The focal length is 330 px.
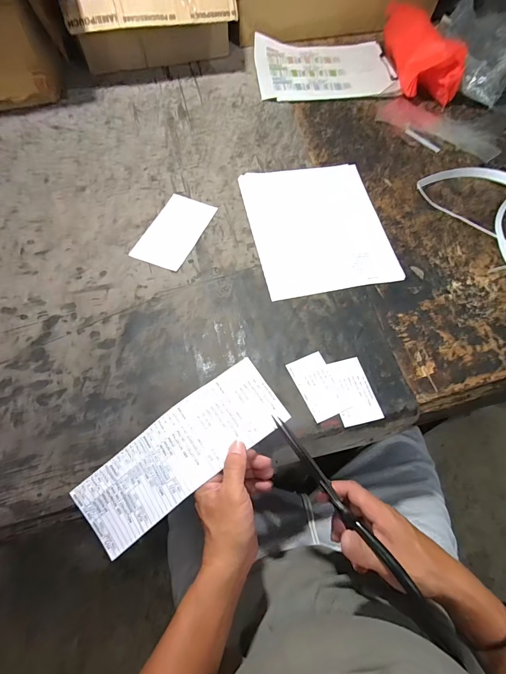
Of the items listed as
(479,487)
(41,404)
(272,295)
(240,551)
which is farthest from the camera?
(479,487)

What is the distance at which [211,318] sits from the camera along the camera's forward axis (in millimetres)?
500

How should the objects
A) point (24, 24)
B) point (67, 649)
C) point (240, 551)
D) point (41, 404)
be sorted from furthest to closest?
1. point (67, 649)
2. point (24, 24)
3. point (41, 404)
4. point (240, 551)

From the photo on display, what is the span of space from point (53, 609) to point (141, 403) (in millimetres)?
1002

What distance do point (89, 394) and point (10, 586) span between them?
99.1 centimetres

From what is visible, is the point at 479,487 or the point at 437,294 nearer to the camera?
the point at 437,294

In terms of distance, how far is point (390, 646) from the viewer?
0.958 ft

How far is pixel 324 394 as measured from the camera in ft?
1.466

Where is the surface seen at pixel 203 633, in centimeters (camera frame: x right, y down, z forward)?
(-4.4, 26.3, 29.7)

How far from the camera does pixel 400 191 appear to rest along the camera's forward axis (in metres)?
0.625

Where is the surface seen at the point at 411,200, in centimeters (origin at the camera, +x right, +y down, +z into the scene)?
(29.1, -25.1, 61.6)

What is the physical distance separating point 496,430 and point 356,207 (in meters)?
1.125

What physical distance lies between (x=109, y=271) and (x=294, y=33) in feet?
2.673

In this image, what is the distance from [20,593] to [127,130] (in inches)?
50.63

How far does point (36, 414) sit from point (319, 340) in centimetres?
38.8

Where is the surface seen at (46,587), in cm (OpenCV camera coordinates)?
(-61.4, 74.9, 99.9)

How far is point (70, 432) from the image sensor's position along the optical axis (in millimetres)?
419

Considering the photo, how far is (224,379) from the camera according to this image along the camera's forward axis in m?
0.402

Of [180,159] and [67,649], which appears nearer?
[180,159]

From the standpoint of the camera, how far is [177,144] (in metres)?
0.672

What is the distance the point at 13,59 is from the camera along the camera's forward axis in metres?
0.615

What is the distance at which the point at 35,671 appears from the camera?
0.921 metres

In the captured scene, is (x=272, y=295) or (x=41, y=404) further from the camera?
(x=272, y=295)
